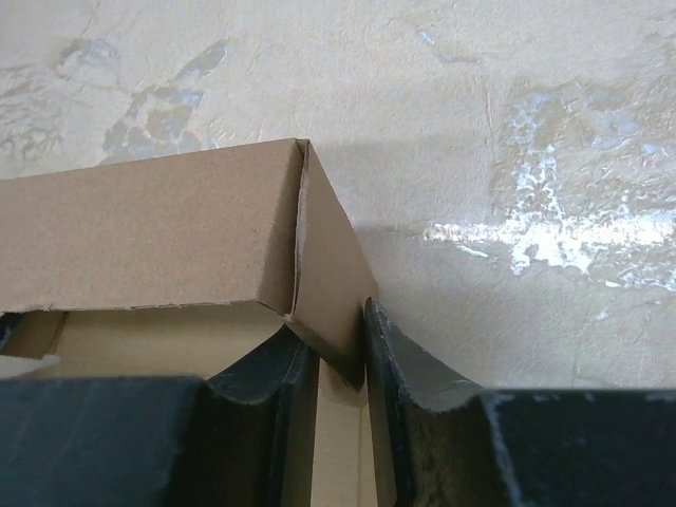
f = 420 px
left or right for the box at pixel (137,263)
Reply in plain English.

With respect to the fingers, the box at pixel (137,263) is located on the left.

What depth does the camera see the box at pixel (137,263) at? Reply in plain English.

Along the camera's viewing axis, the box at pixel (137,263) is 3.9 inches out.

